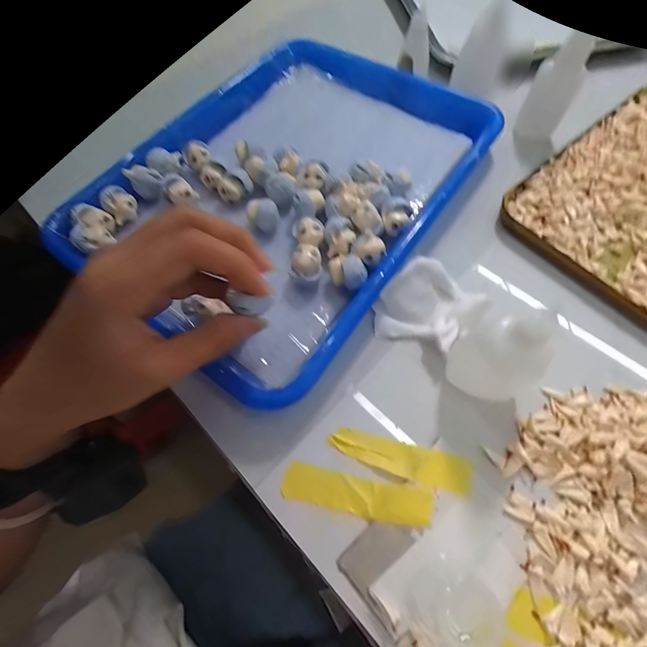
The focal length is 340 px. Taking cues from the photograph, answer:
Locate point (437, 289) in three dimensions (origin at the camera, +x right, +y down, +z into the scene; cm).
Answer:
(8.2, -2.4, 24.1)

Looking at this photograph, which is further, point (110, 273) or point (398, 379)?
point (398, 379)

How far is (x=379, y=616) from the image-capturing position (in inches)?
6.60

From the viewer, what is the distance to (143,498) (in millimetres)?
364

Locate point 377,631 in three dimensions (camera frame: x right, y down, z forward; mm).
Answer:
(27, 153, 167)

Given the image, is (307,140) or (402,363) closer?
(402,363)

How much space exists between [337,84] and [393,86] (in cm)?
5.7

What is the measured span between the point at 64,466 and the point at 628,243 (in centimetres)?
41.6

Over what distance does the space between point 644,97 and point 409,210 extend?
0.936 feet

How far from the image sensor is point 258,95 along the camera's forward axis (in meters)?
0.347

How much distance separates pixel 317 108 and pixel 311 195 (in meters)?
0.130

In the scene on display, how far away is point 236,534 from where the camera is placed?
345mm

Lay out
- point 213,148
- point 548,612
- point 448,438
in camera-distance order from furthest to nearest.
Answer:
1. point 213,148
2. point 448,438
3. point 548,612

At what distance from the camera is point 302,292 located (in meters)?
0.246

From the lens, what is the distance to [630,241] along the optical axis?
0.848 ft

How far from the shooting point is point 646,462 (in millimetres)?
184

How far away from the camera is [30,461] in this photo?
18.0cm

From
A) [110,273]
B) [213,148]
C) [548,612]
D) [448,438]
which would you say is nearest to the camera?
[110,273]

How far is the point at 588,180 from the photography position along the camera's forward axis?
0.270 metres

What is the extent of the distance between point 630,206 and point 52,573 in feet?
1.938

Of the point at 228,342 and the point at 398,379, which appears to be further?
the point at 398,379

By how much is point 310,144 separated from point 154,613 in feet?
1.327

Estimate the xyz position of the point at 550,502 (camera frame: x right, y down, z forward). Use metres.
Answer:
(0.127, 0.100, 0.188)
